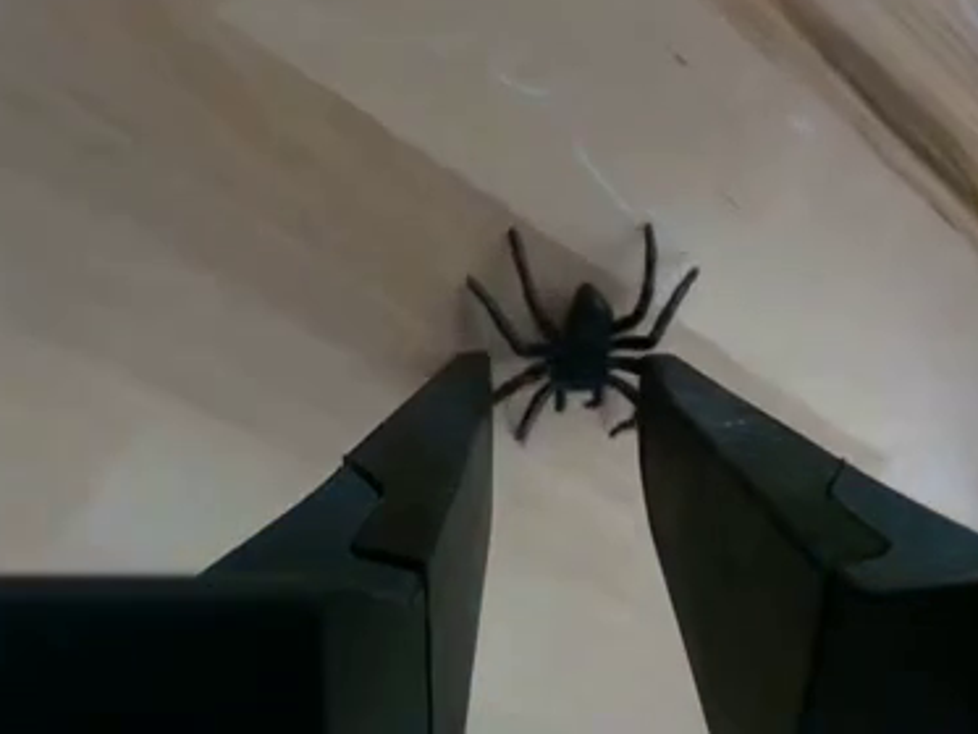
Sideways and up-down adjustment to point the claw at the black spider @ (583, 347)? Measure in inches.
0.0 in to the left, then 0.2 in up.

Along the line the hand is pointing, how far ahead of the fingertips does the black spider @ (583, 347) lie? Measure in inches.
0.2 in.

